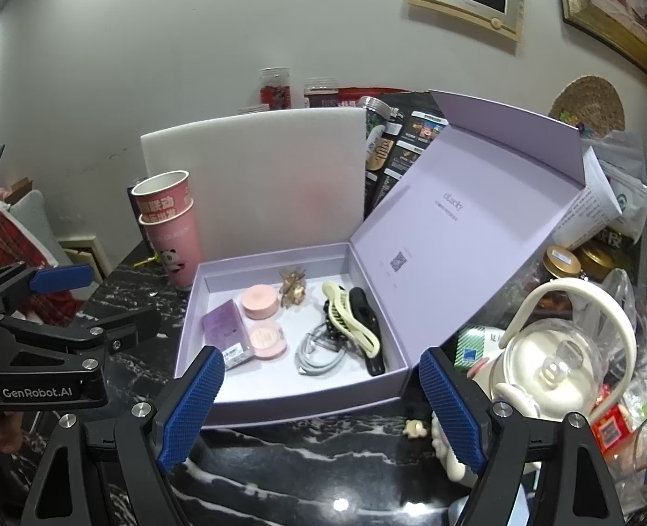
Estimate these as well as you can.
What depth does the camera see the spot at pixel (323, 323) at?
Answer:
About 34.7 cm
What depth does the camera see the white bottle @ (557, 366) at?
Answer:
About 11.6 cm
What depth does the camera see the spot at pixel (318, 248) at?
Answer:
About 41.1 cm
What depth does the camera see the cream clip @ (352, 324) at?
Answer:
About 30.1 cm
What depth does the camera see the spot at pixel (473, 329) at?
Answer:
About 23.4 cm
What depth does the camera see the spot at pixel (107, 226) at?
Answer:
About 78.0 cm
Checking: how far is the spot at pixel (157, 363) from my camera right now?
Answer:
About 31.3 cm
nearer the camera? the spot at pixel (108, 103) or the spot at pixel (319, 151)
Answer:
The spot at pixel (319, 151)
